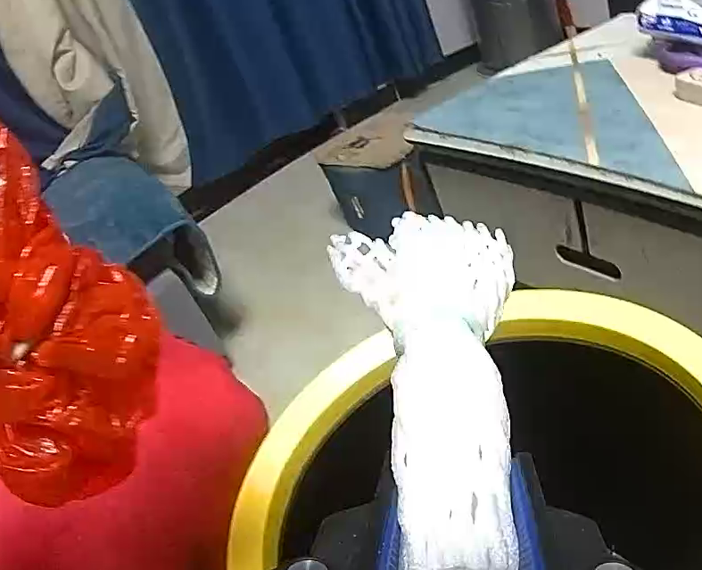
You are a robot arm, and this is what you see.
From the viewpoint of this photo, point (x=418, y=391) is 4.7 inches away.
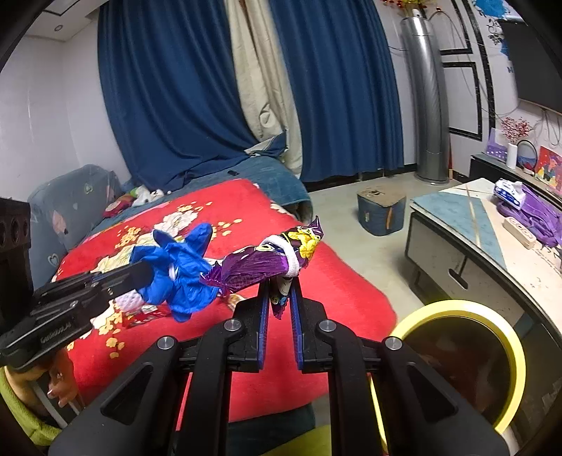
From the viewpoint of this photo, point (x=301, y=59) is 53.5 inches away.
